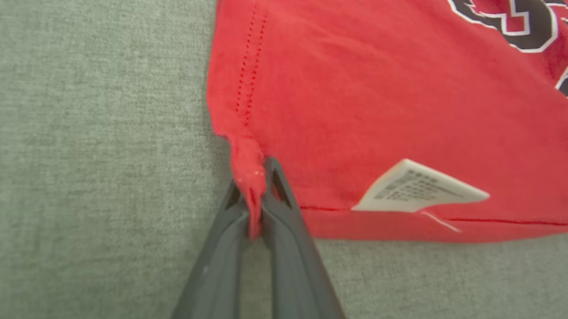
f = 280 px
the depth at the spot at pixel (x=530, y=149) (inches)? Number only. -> 6.1
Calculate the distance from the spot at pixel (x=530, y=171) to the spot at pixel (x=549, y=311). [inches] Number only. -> 2.5
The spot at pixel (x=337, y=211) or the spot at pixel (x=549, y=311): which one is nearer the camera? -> spot at pixel (x=337, y=211)
